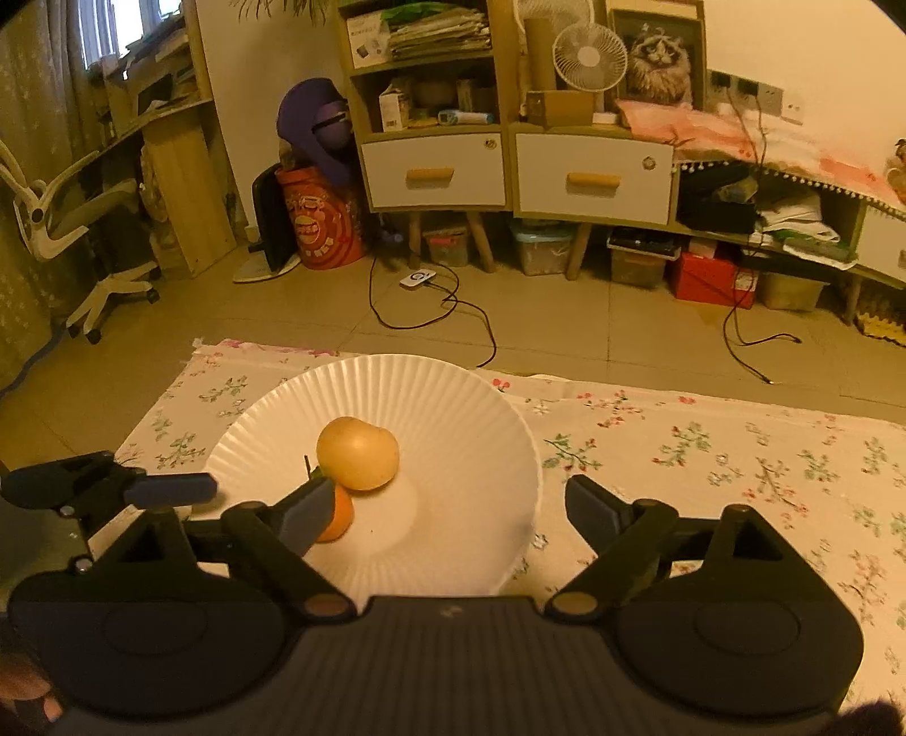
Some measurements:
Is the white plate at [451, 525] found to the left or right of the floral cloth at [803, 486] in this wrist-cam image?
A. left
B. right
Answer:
A
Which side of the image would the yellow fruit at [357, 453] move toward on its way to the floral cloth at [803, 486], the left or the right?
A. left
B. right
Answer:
B
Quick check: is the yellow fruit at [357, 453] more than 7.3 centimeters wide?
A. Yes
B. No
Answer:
B
